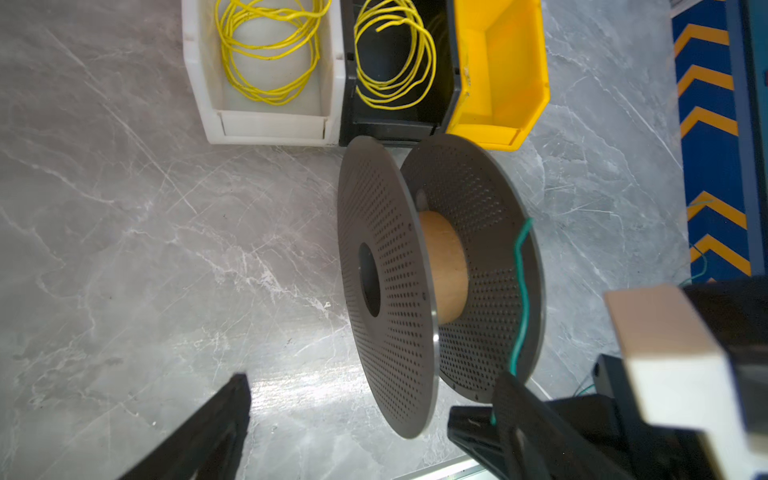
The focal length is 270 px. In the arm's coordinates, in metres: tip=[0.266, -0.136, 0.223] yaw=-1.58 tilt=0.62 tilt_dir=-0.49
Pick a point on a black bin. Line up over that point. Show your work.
Black bin: at (396, 127)
Spot straight below the gripper: (309, 301)
Gap right in the image ≈ 0.083 m
Gap up in the image ≈ 0.173 m
Image right, in the arm's axes = (cos(yaw), sin(yaw)) = (cos(-1.58), sin(-1.58)) = (-0.009, -1.000)
Image up, in the arm's axes = (-sin(yaw), cos(yaw)) = (1.000, -0.009)
Move = gap right × image right + gap up × image up = 0.083 × (-0.009, -1.000) + 0.173 × (1.000, -0.009) = (0.172, -0.085) m
Target = tip + move = (0.266, -0.136) + (0.172, -0.085) = (0.438, -0.221) m
Distance to move = √(0.172² + (-0.085)²) = 0.192 m
Already lined up (within 0.02 m)? 0.192 ≥ 0.02, so no
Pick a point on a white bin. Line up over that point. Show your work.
White bin: at (238, 121)
Spot straight below the gripper: (309, 301)
Gap right in the image ≈ -0.068 m
Gap up in the image ≈ 0.158 m
Image right, in the arm's axes = (cos(yaw), sin(yaw)) = (cos(-1.58), sin(-1.58)) = (-0.009, -1.000)
Image up, in the arm's axes = (-sin(yaw), cos(yaw)) = (1.000, -0.009)
Move = gap right × image right + gap up × image up = -0.068 × (-0.009, -1.000) + 0.158 × (1.000, -0.009) = (0.159, 0.067) m
Target = tip + move = (0.266, -0.136) + (0.159, 0.067) = (0.425, -0.069) m
Distance to move = √(0.159² + 0.067²) = 0.173 m
Already lined up (within 0.02 m)? 0.173 ≥ 0.02, so no
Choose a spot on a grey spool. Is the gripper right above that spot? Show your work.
Grey spool: at (382, 249)
Spot straight below the gripper: (309, 301)
Gap right in the image ≈ 0.032 m
Gap up in the image ≈ 0.049 m
Image right, in the arm's axes = (cos(yaw), sin(yaw)) = (cos(-1.58), sin(-1.58)) = (-0.009, -1.000)
Image up, in the arm's axes = (-sin(yaw), cos(yaw)) = (1.000, -0.009)
Move = gap right × image right + gap up × image up = 0.032 × (-0.009, -1.000) + 0.049 × (1.000, -0.009) = (0.049, -0.032) m
Target = tip + move = (0.266, -0.136) + (0.049, -0.032) = (0.315, -0.168) m
Distance to move = √(0.049² + (-0.032)²) = 0.059 m
Lined up (within 0.02 m)? 0.059 ≥ 0.02, so no
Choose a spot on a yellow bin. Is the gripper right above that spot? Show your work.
Yellow bin: at (502, 102)
Spot straight below the gripper: (309, 301)
Gap right in the image ≈ 0.251 m
Gap up in the image ≈ 0.239 m
Image right, in the arm's axes = (cos(yaw), sin(yaw)) = (cos(-1.58), sin(-1.58)) = (-0.009, -1.000)
Image up, in the arm's axes = (-sin(yaw), cos(yaw)) = (1.000, -0.009)
Move = gap right × image right + gap up × image up = 0.251 × (-0.009, -1.000) + 0.239 × (1.000, -0.009) = (0.237, -0.253) m
Target = tip + move = (0.266, -0.136) + (0.237, -0.253) = (0.503, -0.389) m
Distance to move = √(0.237² + (-0.253)²) = 0.347 m
Lined up (within 0.02 m)? 0.347 ≥ 0.02, so no
